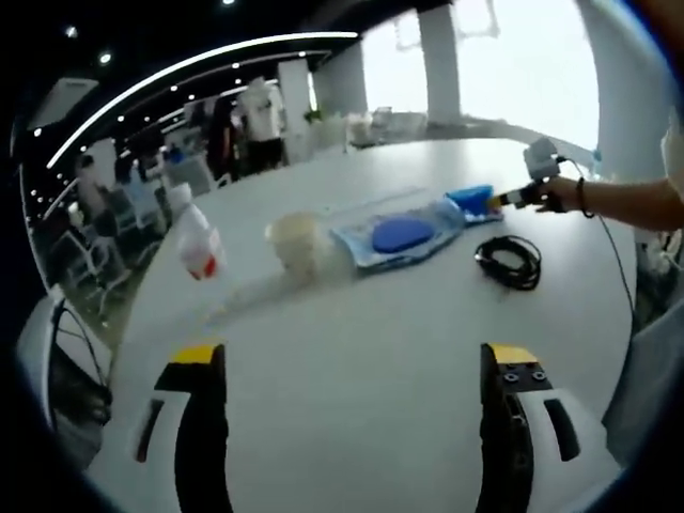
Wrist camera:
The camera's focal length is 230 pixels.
[request] distance camera the cup at 299,237
[reply] ~0.264 m
[request] distance from camera to the pouch at 401,235?
[reply] ~0.356 m
[request] Distance from the pouch at 401,235 to pixel 159,228?
[reply] ~2.864 m
[request] what is distance of the packet at 472,199 to the camera
[reply] ~0.397 m
